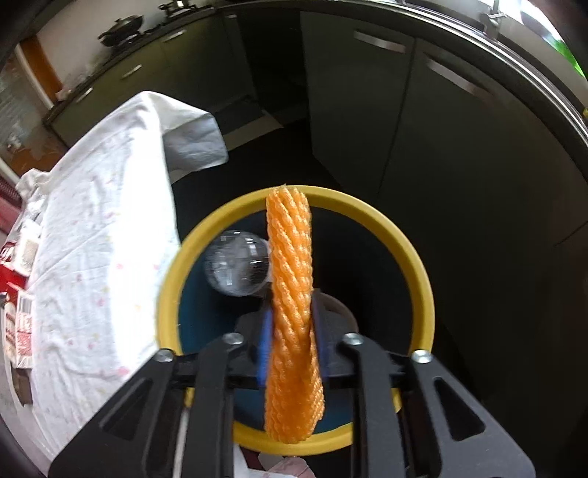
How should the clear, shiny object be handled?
Gently, in case it's fragile.
Depth-wise, which is further back, the yellow-rimmed bin near (412, 254) or point (407, 98)? Answer in a sentence.
The more distant is point (407, 98).
Can you see whether point (388, 70) or point (448, 82) is farther from the camera? Answer in a sentence.
Point (388, 70) sits farther back.
Give me the depth of point (293, 289). Answer in a sentence.
Point (293, 289) sits about 0.108 m away.
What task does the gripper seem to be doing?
Dropping an orange item into a bin.
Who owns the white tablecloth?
Can't tell from the photo.
